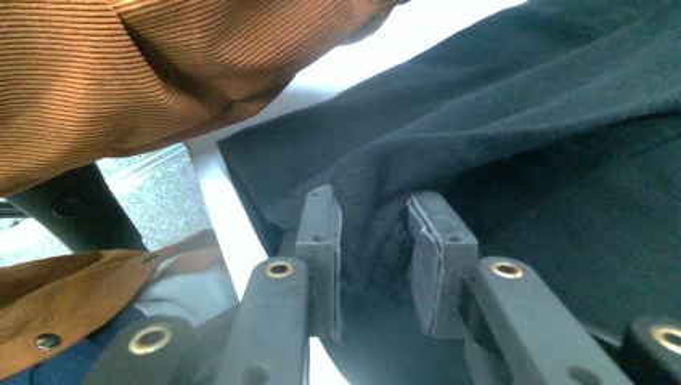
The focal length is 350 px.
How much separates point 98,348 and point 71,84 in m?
0.202

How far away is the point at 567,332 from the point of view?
0.171ft

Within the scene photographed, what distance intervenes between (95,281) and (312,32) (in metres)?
0.290

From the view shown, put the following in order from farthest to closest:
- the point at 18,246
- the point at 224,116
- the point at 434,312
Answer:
1. the point at 18,246
2. the point at 224,116
3. the point at 434,312

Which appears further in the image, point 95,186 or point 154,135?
point 95,186

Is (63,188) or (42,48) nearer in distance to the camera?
(42,48)

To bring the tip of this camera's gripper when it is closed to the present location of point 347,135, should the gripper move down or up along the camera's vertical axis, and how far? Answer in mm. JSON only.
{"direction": "up", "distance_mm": 37}

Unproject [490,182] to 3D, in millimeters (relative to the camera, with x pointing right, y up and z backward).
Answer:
(71, 4, -163)

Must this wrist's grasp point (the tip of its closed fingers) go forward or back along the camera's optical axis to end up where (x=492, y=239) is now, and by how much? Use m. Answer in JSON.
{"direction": "forward", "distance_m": 0.035}

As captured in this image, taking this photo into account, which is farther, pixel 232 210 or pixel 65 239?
pixel 65 239

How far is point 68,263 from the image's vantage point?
12.86 inches

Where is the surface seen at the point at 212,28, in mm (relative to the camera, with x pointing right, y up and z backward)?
(-42, 55, -116)

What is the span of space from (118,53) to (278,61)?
53 mm

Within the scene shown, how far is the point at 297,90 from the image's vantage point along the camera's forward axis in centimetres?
23.8

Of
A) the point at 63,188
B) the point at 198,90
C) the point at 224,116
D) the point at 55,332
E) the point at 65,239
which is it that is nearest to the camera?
the point at 198,90

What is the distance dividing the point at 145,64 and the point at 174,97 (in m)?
0.016

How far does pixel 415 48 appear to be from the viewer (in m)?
0.246

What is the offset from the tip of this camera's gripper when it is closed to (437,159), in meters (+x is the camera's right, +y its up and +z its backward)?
(0.027, 0.018, -0.016)

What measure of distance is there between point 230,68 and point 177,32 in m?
0.020

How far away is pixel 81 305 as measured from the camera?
0.869ft

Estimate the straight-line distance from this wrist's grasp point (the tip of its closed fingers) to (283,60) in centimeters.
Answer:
6.5

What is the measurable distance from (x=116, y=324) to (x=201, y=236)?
102 millimetres

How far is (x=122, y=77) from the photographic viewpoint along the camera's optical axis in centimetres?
11.9

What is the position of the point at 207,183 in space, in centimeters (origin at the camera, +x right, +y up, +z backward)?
(-7.3, 0.4, -19.4)

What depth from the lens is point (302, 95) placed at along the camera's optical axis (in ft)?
0.772

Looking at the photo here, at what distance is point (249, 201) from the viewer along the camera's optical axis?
0.180 metres

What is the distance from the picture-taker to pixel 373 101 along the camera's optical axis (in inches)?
7.90
